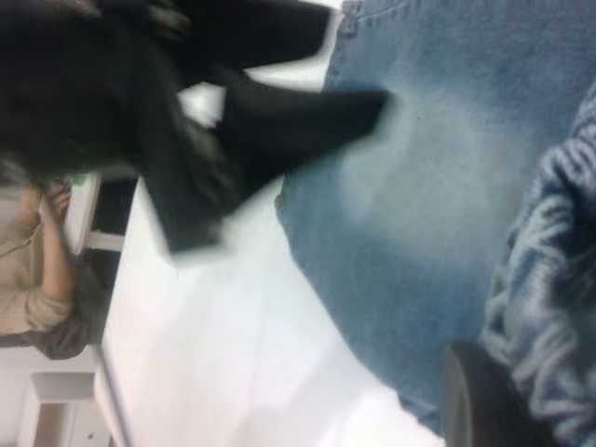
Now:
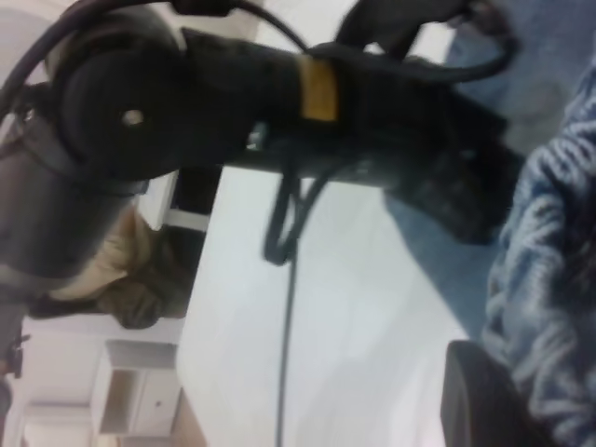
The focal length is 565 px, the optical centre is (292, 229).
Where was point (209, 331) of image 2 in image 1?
[127, 351]
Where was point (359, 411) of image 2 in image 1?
[262, 410]
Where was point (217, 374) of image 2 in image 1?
[136, 392]
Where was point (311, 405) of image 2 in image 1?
[221, 411]
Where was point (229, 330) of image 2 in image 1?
[146, 347]
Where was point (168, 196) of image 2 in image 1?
[88, 216]
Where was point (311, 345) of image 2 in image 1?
[219, 354]
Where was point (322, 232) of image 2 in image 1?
[226, 244]
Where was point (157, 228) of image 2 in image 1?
[79, 250]
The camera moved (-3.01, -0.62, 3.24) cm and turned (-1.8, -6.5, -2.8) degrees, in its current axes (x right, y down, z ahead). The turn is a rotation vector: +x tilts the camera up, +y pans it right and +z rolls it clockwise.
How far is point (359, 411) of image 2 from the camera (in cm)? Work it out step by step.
Match in image 1: (262, 410)
Lens distortion: small
Without the rotation = (262, 410) rotated by (1.8, 6.5, 2.8) degrees = (318, 390)
Shift in x = 318 - 359 = -41 px
Pixels from centre = 318 - 292 = 26 px
Depth = (focal length · move right - pixels from centre · move ahead) / shift = (565 · (-3.01) - 26 · 3.24) / (-41) = (-1700.65 - 84.24) / (-41) = -1784.89 / (-41) = 43.5 cm
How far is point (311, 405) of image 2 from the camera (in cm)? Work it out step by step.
Match in image 1: (221, 411)
Lens distortion: small
Without the rotation = (221, 411) rotated by (1.8, 6.5, 2.8) degrees = (278, 388)
Shift in x = 278 - 311 = -33 px
Pixels from centre = 278 - 292 = -14 px
Depth = (focal length · move right - pixels from centre · move ahead) / shift = (565 · (-3.01) - (-14) · 3.24) / (-33) = (-1700.65 - (-45.36)) / (-33) = -1655.29 / (-33) = 50.2 cm
